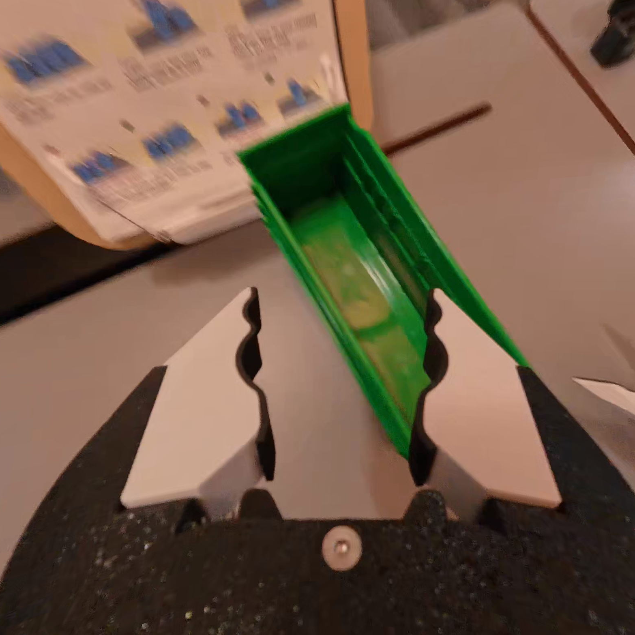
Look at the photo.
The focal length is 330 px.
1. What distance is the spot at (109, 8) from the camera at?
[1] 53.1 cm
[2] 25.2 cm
[2]
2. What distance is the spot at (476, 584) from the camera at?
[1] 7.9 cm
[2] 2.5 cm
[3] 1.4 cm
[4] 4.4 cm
[4]
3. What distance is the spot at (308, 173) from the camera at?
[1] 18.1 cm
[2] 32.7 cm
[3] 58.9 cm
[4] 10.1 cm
[2]
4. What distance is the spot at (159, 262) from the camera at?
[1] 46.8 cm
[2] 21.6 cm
[1]
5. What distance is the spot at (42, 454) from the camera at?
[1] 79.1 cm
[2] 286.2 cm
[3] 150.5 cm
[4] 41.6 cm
[4]
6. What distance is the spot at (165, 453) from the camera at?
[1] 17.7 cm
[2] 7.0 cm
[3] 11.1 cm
[2]
